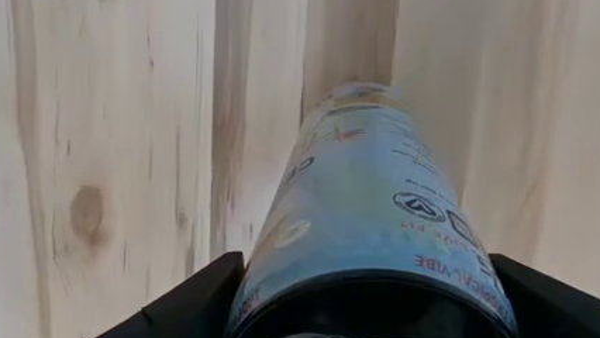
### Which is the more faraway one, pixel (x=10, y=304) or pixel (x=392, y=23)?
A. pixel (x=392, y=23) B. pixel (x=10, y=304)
B

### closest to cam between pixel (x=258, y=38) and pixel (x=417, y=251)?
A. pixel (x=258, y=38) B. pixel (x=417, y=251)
B

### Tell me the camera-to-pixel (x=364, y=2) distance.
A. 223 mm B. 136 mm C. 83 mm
A

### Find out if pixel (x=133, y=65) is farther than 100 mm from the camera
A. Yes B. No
A

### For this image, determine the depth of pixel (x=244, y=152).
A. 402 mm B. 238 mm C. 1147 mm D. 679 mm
B

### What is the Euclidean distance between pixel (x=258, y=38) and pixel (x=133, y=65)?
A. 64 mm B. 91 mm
A

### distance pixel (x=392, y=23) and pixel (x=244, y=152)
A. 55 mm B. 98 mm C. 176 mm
B

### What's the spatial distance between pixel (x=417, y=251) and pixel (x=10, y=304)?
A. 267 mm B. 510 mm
A

